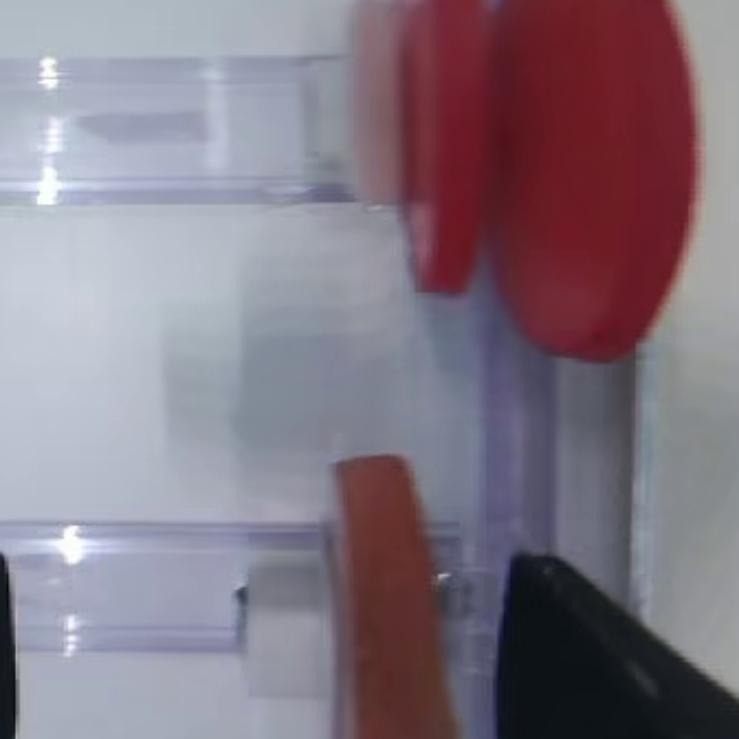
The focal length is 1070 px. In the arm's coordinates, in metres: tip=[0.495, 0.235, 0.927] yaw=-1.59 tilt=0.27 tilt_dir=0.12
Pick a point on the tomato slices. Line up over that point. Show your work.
Tomato slices: pixel (557, 135)
Spot straight below the gripper: (273, 402)
Offset right in the picture ≈ 0.052 m
Offset up in the picture ≈ 0.058 m
Picture right, in the arm's axes = (cos(yaw), sin(yaw)) = (cos(-1.59), sin(-1.59)) = (-0.019, -1.000)
Picture up, in the arm's axes = (-sin(yaw), cos(yaw)) = (1.000, -0.019)
Move = offset right × picture right + offset up × picture up = 0.052 × (-0.019, -1.000) + 0.058 × (1.000, -0.019) = (0.057, -0.053) m
New position = tip + move = (0.495, 0.235) + (0.057, -0.053) = (0.552, 0.182) m
Length of the move = √(0.057² + (-0.053)²) = 0.078 m
Already lined up (within 0.02 m)? 0.078 ≥ 0.02, so no
